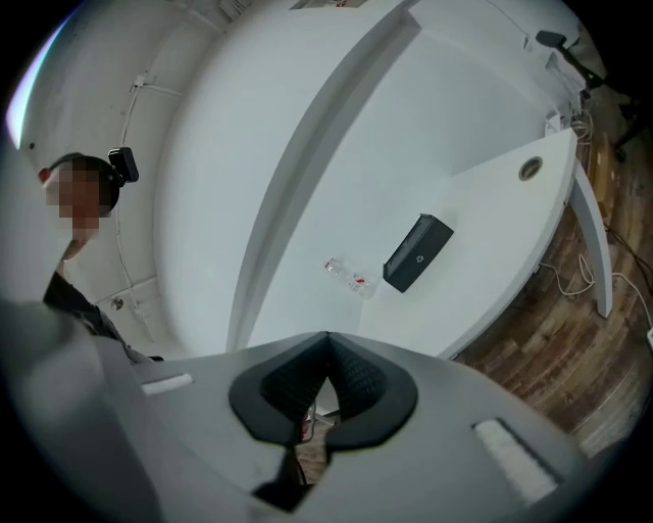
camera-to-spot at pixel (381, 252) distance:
29 inches
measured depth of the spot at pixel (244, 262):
33 inches
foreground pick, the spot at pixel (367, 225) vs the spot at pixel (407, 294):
the spot at pixel (407, 294)
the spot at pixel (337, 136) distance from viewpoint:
25 inches
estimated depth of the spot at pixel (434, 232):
15 inches
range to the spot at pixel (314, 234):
32 inches
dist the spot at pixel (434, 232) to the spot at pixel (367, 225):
15 inches
